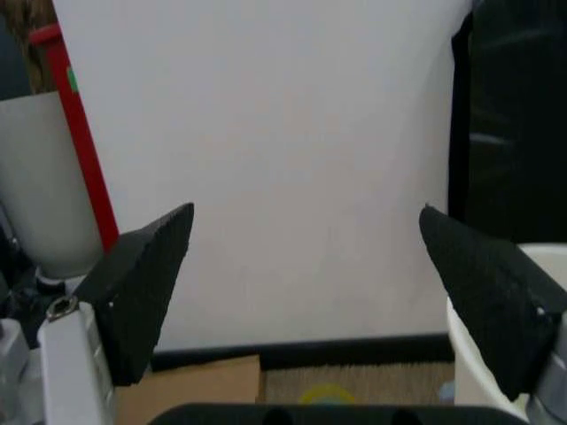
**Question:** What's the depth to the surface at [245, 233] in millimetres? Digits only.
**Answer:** 536

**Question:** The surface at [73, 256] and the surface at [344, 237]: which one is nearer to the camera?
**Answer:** surface at [344, 237]

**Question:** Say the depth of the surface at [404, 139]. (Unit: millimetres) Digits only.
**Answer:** 466

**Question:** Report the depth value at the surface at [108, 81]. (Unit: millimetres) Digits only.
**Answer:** 467

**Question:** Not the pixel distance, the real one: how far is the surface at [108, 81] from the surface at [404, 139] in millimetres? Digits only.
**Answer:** 489

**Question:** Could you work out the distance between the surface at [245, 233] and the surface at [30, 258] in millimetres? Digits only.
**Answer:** 747

